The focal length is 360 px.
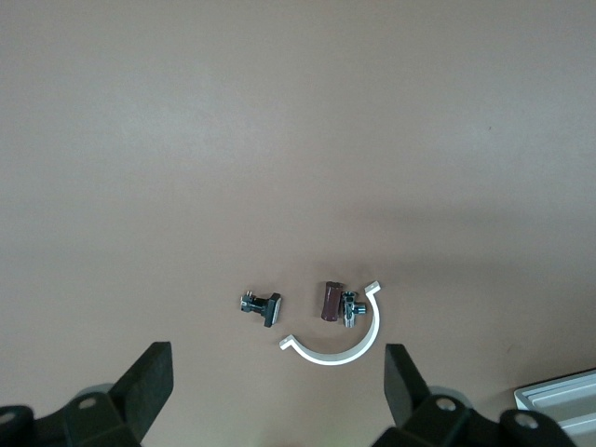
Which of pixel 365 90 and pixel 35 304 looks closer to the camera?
pixel 365 90

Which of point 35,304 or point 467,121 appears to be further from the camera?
point 35,304

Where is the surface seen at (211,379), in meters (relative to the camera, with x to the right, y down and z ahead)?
(-0.161, 0.275, 0.651)

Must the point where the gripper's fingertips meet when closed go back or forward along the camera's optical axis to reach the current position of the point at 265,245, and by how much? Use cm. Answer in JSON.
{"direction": "forward", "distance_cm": 44.1}

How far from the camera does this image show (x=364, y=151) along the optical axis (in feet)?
1.89

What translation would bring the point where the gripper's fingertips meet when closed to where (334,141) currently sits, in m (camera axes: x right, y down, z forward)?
(0.064, -0.200, 0.409)

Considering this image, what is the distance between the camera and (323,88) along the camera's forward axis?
1.835ft

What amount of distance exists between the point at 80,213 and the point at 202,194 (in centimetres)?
21.0

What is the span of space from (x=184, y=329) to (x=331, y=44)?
0.53 meters

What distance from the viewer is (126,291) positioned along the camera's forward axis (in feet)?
2.04

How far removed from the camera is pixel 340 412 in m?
0.66

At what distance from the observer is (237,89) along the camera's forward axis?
1.840ft

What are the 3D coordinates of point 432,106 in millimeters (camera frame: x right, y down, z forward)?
(206, -189, 562)

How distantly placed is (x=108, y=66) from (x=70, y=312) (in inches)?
16.57

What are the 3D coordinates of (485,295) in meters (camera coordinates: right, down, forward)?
(0.318, 0.117, 0.618)

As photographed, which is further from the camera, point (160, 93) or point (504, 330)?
point (504, 330)

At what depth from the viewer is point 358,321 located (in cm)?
62.8

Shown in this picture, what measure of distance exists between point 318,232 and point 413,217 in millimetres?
160

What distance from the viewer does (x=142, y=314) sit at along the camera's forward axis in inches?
24.81

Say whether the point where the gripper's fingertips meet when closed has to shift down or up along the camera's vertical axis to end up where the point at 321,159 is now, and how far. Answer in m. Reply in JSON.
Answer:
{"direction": "up", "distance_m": 0.171}

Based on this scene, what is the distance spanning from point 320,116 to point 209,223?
250 millimetres

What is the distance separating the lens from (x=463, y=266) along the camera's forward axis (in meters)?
0.61

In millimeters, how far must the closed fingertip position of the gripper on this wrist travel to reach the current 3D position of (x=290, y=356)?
505

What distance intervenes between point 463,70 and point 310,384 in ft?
1.91

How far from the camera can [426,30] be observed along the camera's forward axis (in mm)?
543
